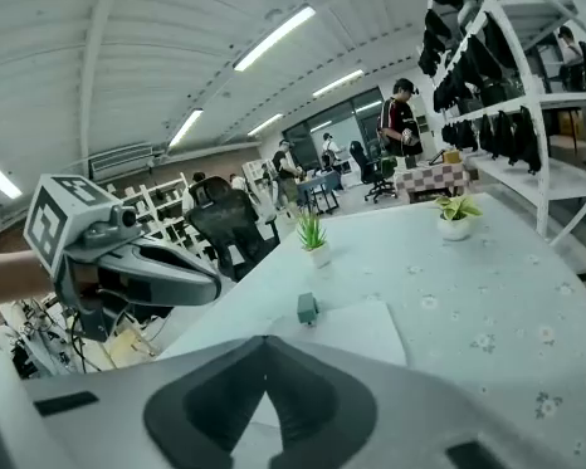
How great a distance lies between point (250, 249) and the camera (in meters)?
1.457

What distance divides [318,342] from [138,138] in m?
4.687

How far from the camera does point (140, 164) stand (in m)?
3.349

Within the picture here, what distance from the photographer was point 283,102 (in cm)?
465.4

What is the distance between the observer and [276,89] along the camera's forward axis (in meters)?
3.844

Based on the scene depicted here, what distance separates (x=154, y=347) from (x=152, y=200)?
11.448 ft

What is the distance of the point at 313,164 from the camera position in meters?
5.784

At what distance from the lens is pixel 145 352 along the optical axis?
1.356 metres

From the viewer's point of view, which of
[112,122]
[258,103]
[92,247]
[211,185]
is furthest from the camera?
[258,103]

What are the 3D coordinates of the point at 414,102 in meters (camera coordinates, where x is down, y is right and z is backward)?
(-3.261, 3.108, -3.888)

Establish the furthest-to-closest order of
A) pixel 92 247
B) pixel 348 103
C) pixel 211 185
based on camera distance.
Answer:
pixel 348 103 → pixel 211 185 → pixel 92 247

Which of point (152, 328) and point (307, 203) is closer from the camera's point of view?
point (152, 328)

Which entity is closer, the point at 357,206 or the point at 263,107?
the point at 357,206

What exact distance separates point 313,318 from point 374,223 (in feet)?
1.264

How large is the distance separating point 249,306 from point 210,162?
539.3cm

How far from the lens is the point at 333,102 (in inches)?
197.09

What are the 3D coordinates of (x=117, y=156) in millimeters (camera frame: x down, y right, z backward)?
(-1635, -3428, -2683)

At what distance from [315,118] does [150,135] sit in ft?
14.773

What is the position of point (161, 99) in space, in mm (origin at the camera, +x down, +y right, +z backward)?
(-2265, -2060, -2283)

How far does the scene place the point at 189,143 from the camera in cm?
430.1

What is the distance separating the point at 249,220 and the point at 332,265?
1.067 meters

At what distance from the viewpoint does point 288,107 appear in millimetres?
5080
